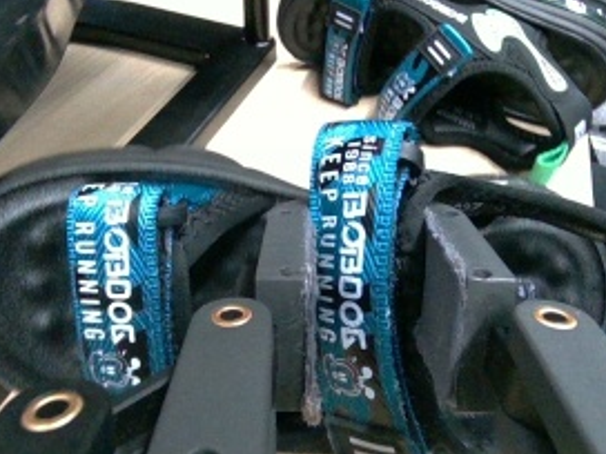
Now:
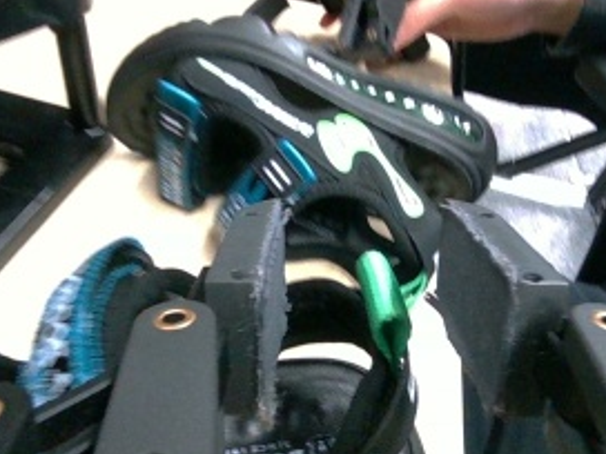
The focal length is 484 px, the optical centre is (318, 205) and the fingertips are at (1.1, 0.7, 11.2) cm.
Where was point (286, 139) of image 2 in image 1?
[445, 24]
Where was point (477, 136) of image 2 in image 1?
out of view
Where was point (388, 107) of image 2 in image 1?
[533, 1]
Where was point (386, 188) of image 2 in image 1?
[532, 67]
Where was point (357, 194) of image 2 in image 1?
[506, 71]
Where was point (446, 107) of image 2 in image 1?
[589, 0]
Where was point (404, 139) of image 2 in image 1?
[548, 29]
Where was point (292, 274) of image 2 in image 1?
[438, 157]
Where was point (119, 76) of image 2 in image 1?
out of view
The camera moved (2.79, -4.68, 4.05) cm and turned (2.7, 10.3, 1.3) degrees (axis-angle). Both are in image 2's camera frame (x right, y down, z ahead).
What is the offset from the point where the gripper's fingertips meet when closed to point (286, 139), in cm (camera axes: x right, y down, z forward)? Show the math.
Match in image 1: (445, 24)
Lens distortion: small
Corrected for the turn = (445, 24) rotated by (-2.7, -10.3, -1.3) degrees = (350, 53)
Parallax in y = 53 − 139 = -86 px
Pixels from centre = 53 − 205 = -152 px
Depth = (focal length × move down − pixels from centre × move ahead) / parallax = (484 × (-4.68) − (-152) × 4.05) / (-86) = (-2265.12 − (-615.6)) / (-86) = -1649.52 / (-86) = 19.2 cm
Right of the camera = (x − centre x) × depth / focal length = (286 − 318) × 19.2 / 484 = -1.3 cm
Down from the camera = (y − centre y) × depth / focal length = (139 − 205) × 19.2 / 484 = -2.6 cm
Offset = (right, down, depth) − fingertips = (-1.3, -2.6, 19.2) − (1.1, 0.7, 11.2) = (-2.4, -3.3, 8.0) cm
Would closing now pinch that exact spot? no
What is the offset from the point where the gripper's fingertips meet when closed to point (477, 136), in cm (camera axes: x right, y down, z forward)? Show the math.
Match in image 1: out of view, so can't triangulate
Depth ≈ 21.8 cm
Right of the camera = (x − centre x) × depth / focal length = (477 − 318) × 21.8 / 484 = 7.2 cm
Down from the camera = (y − centre y) × depth / focal length = (136 − 205) × 21.8 / 484 = -3.1 cm
Offset = (right, down, depth) − fingertips = (7.2, -3.1, 21.8) − (1.1, 0.7, 11.2) = (6.1, -3.8, 10.6) cm
Would closing now pinch that exact spot? no
